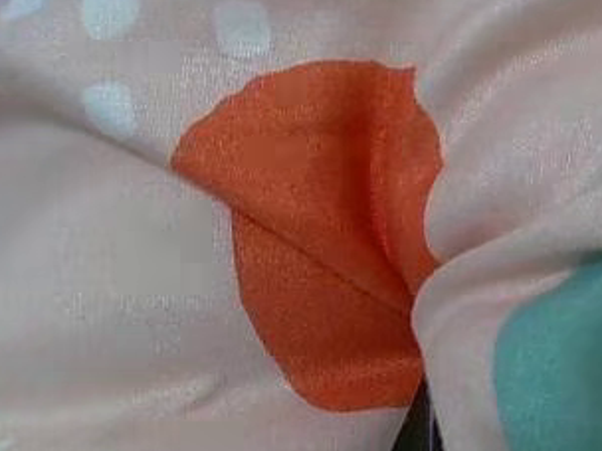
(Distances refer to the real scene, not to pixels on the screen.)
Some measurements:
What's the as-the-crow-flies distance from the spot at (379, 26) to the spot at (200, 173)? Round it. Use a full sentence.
The distance from the spot at (379, 26) to the spot at (200, 173) is 3 cm.

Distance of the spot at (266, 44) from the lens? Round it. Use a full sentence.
Looking through the camera, the spot at (266, 44) is about 10 cm away.

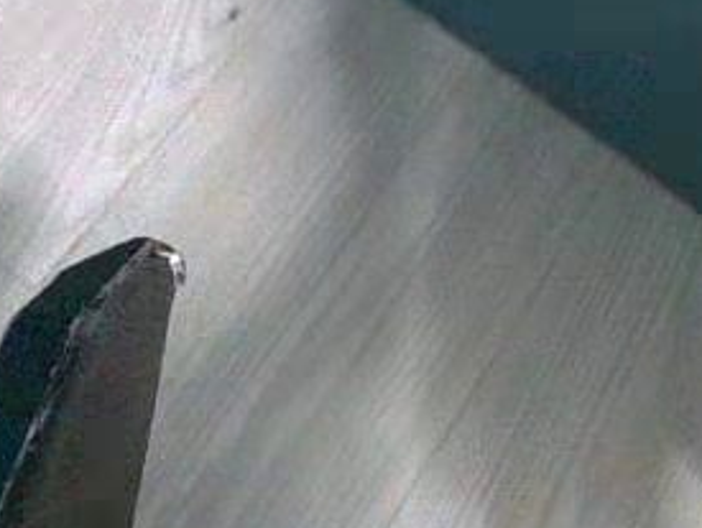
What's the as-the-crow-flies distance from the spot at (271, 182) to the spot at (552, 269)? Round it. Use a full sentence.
The distance from the spot at (271, 182) to the spot at (552, 269) is 18 cm.

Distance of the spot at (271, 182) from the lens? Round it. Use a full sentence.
Looking through the camera, the spot at (271, 182) is about 63 cm away.

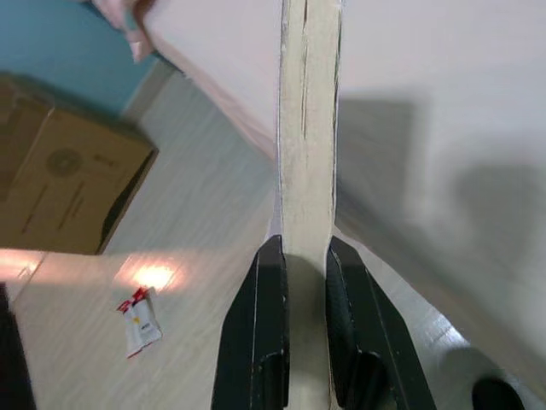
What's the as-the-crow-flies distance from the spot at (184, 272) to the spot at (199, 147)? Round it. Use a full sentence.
The distance from the spot at (184, 272) to the spot at (199, 147) is 38 cm.

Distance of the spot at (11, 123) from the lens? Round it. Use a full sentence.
Looking through the camera, the spot at (11, 123) is about 85 cm away.

